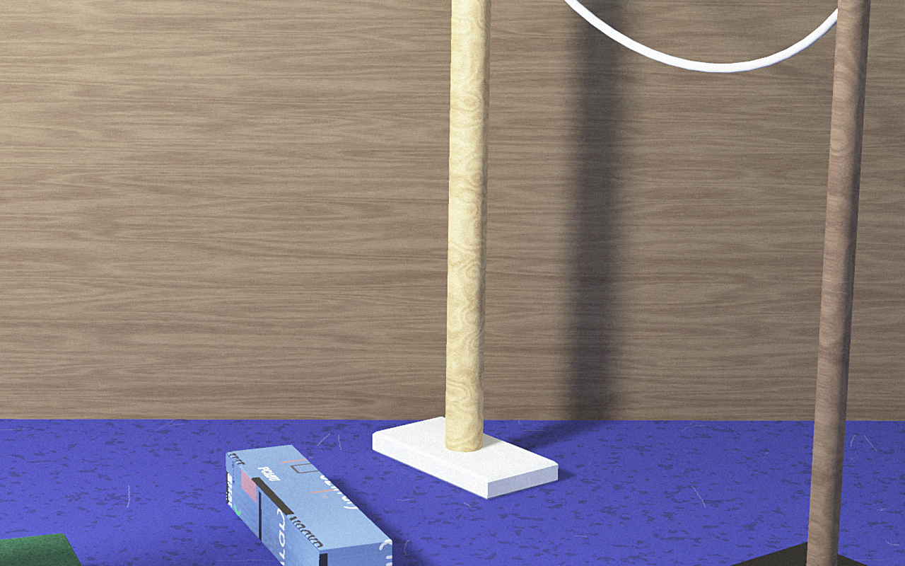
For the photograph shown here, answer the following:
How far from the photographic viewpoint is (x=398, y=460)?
5.471 ft

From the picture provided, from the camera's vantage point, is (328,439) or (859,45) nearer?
(859,45)

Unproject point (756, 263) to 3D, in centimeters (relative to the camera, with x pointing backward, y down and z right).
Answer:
(-174.0, -1.4, 22.0)

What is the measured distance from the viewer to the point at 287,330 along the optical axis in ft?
5.704

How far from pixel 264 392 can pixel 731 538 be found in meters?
0.391

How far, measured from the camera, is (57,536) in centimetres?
143.9

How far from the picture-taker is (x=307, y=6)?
1.679 m

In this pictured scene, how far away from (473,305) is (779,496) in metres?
0.241

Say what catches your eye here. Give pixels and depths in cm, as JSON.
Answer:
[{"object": "box", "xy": [300, 511], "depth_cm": 146.6}]

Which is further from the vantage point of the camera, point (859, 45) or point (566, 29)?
point (566, 29)

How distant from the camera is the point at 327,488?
1.506 m

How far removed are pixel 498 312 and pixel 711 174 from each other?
0.598 ft

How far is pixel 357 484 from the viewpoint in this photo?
5.321ft

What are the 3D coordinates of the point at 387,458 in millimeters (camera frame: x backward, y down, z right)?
(-1675, 122, -46)

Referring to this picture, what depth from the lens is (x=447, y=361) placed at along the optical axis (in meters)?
1.637

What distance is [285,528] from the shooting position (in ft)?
4.802

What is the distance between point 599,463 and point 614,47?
0.959ft

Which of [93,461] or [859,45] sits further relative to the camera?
[93,461]
